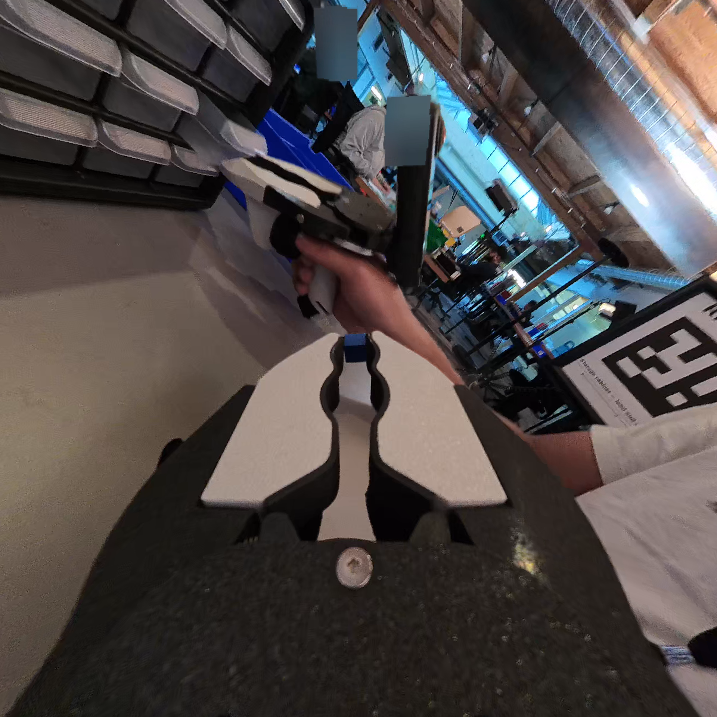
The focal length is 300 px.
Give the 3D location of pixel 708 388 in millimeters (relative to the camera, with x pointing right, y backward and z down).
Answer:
(611, -525, 53)

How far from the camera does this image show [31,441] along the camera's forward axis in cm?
12.7

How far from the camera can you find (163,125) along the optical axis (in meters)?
0.231

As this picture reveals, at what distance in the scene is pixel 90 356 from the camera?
0.164m

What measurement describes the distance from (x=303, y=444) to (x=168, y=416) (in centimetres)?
13.7

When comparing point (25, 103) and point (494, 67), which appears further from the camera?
point (494, 67)

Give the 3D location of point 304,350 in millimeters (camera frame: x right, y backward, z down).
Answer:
(-20, -112, -3)

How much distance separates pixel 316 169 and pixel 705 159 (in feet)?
12.522

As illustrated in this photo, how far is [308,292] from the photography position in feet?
0.986

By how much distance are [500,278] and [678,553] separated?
17.602 ft

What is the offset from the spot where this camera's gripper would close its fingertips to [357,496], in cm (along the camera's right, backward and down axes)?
(0.0, -9.6, 11.9)

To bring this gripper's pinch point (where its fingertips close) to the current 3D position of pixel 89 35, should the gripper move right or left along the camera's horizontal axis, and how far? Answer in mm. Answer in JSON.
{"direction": "left", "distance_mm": 141}

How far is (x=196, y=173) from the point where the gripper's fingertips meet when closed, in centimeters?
28.0

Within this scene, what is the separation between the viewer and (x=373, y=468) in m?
0.073

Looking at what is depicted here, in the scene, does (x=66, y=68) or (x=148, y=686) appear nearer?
(x=148, y=686)

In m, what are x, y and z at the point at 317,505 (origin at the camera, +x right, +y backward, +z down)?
(-0.010, -0.073, 0.036)

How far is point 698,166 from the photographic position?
2.585 meters

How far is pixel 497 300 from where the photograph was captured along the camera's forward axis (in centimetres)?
427.6

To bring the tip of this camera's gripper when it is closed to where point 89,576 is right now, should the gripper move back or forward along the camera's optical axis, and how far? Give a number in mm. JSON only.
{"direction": "back", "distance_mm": 92}

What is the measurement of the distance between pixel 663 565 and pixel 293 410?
1.134ft

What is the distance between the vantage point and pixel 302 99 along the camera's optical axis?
2959 mm

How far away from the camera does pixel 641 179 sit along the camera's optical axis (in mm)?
3131

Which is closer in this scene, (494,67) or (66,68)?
(66,68)

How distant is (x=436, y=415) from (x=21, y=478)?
16.2 cm

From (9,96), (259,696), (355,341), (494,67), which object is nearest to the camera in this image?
(259,696)

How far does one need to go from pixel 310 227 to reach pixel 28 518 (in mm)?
215

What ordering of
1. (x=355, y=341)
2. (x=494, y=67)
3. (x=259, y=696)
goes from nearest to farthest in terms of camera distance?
(x=259, y=696)
(x=355, y=341)
(x=494, y=67)
